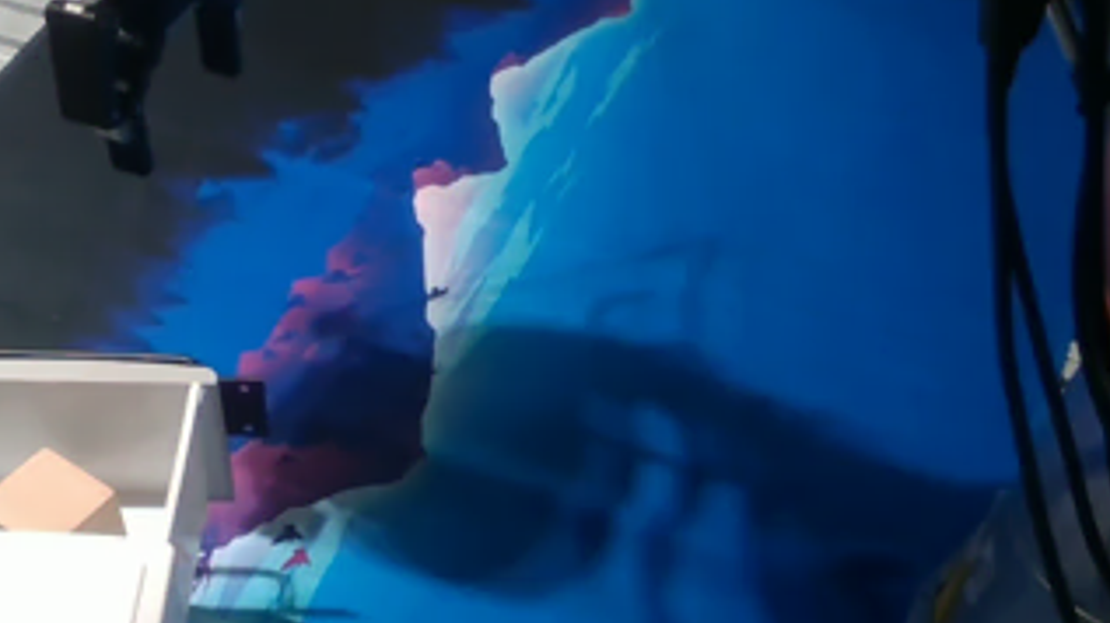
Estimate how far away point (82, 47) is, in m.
0.727
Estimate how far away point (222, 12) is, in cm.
82.9
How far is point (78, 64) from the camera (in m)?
0.734
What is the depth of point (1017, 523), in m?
0.699
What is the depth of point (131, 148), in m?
0.788
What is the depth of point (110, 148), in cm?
78.9
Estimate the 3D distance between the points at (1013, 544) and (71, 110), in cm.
46.9
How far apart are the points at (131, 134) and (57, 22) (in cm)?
7.5
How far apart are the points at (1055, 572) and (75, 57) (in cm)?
48.5
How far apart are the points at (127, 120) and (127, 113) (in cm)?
1.1
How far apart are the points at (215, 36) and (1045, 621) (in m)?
0.495
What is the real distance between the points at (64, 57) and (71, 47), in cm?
0.7
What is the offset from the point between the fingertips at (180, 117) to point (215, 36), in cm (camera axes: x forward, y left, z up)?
0.9, -1.7, 4.4
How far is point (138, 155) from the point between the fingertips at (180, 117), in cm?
5.0
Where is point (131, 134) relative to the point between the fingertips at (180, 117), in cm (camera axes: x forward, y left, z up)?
-5.0, 1.7, -1.9
